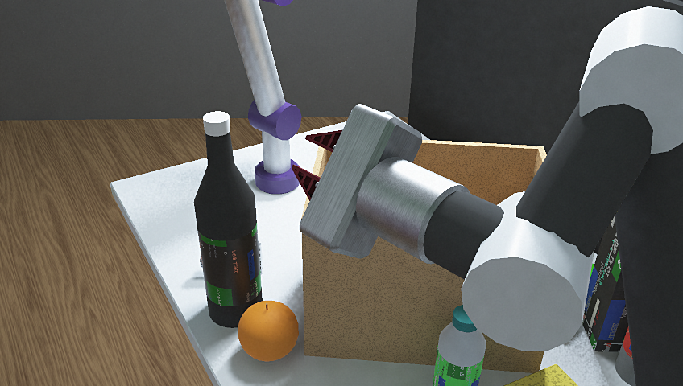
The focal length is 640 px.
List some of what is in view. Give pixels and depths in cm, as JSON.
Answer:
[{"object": "bottle", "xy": [226, 229], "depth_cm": 78.5}]

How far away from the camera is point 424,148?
87.1 cm

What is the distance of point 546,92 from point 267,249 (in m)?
0.548

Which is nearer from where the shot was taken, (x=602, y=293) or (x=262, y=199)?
(x=602, y=293)

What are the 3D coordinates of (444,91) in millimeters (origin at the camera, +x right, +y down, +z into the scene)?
(217, -216, 1359)

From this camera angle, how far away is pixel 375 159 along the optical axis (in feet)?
1.652

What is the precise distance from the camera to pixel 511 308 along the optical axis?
16.02 inches

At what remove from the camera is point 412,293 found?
762 millimetres

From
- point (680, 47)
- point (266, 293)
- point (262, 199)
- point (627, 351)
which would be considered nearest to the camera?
point (680, 47)

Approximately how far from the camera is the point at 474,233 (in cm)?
43.4

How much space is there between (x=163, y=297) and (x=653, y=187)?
6.628ft

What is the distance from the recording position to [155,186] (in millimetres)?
1171

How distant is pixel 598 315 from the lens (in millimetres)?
838

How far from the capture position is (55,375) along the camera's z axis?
6.393ft

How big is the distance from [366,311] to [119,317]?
5.262 feet

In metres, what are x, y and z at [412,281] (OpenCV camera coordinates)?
(0.083, 0.103, 0.751)

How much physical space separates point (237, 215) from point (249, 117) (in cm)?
36.4

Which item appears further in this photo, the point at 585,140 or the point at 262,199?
the point at 262,199
